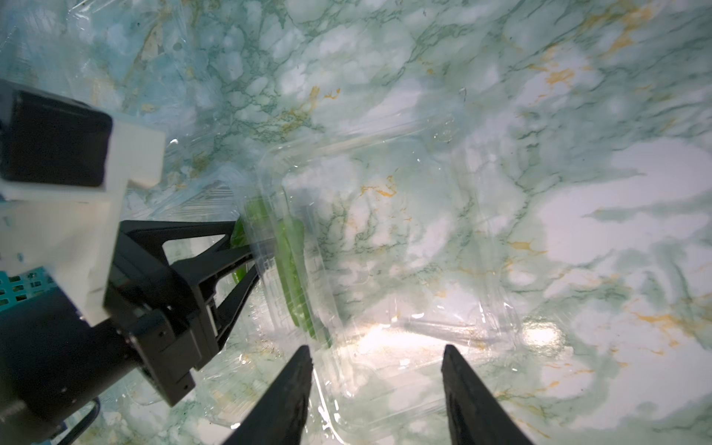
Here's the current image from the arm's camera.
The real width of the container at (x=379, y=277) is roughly 0.193 metres.
